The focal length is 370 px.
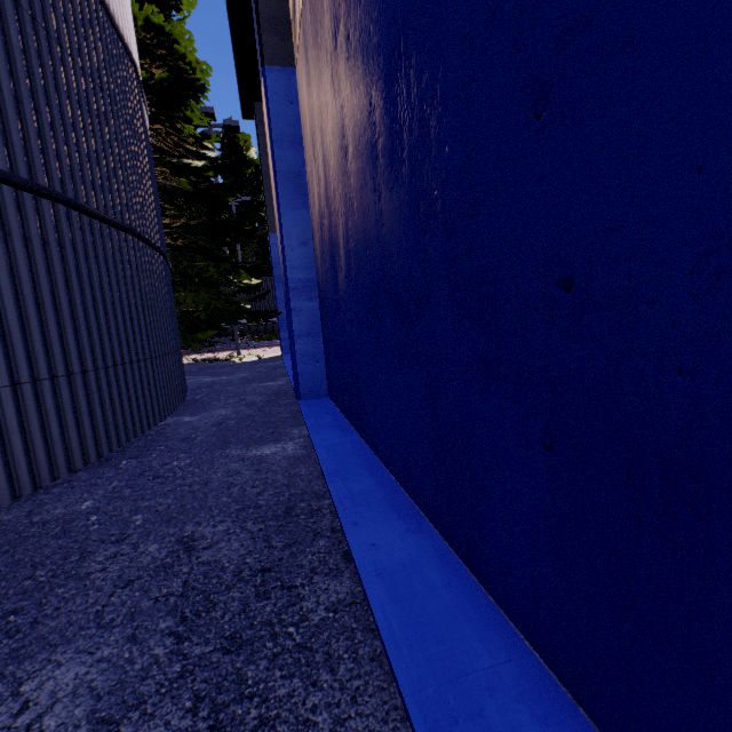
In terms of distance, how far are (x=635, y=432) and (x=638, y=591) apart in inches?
15.5

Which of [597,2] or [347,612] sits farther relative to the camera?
[347,612]

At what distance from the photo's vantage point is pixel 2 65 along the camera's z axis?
3.30 metres

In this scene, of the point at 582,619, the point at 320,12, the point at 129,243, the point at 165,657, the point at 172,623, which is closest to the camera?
the point at 582,619

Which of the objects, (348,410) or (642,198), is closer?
(642,198)

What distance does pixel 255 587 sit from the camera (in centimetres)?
184

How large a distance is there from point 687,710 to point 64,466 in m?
4.63

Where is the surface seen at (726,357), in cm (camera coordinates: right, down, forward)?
(65, -2, 66)

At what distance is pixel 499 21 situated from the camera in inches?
44.5

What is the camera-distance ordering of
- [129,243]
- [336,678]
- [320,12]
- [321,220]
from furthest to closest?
[129,243] → [321,220] → [320,12] → [336,678]

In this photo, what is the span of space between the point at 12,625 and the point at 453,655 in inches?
80.1

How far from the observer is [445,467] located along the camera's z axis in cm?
188

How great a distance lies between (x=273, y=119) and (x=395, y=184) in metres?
4.53

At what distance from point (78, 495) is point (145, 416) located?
2.08 m

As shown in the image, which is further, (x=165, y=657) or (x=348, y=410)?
(x=348, y=410)

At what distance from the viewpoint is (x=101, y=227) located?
446cm

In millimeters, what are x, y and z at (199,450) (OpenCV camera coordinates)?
(-1851, 935, 4070)

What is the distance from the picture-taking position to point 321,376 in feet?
19.9

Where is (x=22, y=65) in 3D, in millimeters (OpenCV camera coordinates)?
(-3272, -2858, 3484)

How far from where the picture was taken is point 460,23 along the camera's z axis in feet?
4.36

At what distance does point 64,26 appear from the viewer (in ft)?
13.6

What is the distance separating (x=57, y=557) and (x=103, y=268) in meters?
3.46

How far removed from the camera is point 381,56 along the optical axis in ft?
6.91
